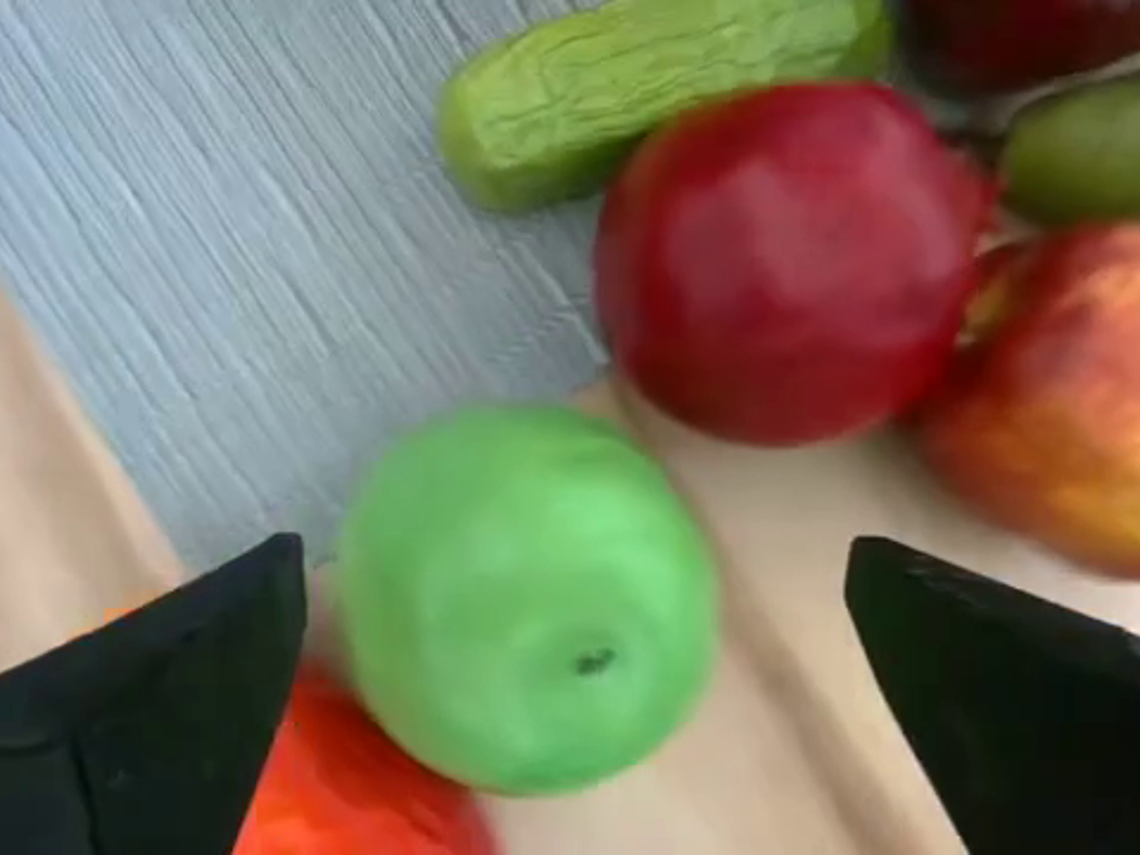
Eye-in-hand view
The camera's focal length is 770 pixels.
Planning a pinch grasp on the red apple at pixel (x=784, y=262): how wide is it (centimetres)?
Around 7.6 cm, I'd say.
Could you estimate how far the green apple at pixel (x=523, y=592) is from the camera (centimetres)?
Around 13.7 cm.
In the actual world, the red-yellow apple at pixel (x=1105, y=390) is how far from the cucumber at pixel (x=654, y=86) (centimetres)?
Straight line: 11.7 cm.
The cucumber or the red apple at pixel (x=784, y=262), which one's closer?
That would be the red apple.
